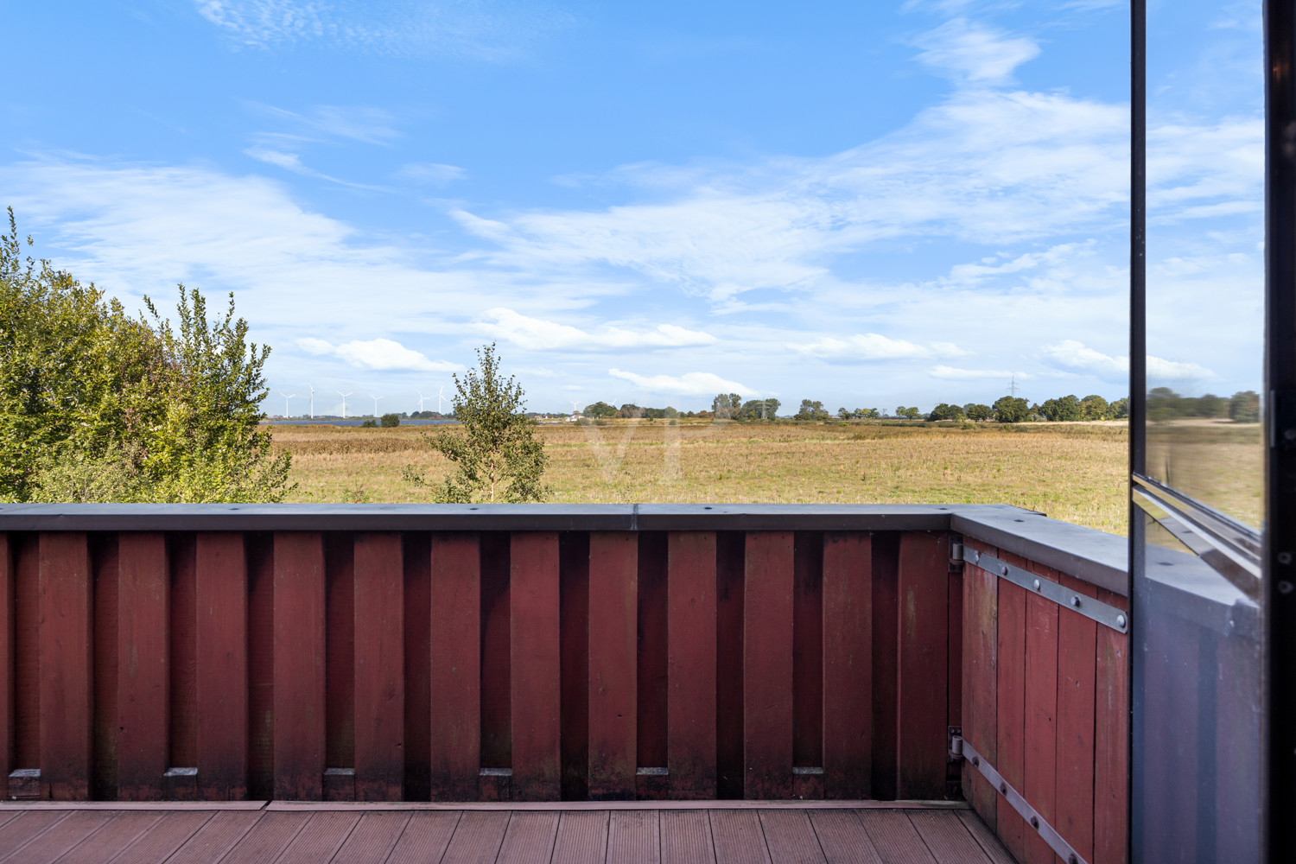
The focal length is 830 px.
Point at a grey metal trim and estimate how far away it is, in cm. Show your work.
Position in the image: (1050, 543)
Edge pixels: (954, 511), (1127, 568)
Apparent size = sqrt((1127 - 954)^2 + (568 - 511)^2) = 182 px
Real size: about 42.5 cm
Depth = focal length * real size / apparent size = 830 * 42.5 / 182 = 193.8 cm
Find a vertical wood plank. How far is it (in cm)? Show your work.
Position in the image: (981, 680)
Edge pixels: (979, 543), (987, 822)
Apparent size = sqrt((987 - 979)^2 + (822 - 543)^2) = 279 px
Real size: about 69.7 cm
Depth = focal length * real size / apparent size = 830 * 69.7 / 279 = 207.4 cm
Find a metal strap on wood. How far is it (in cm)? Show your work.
Position in the image: (1051, 591)
Edge pixels: (963, 552), (1129, 625)
Apparent size = sqrt((1129 - 963)^2 + (625 - 552)^2) = 181 px
Real size: about 42.2 cm
Depth = focal length * real size / apparent size = 830 * 42.2 / 181 = 193.5 cm
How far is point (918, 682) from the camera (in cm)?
211.0
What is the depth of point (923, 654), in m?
2.11
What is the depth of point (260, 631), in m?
2.12
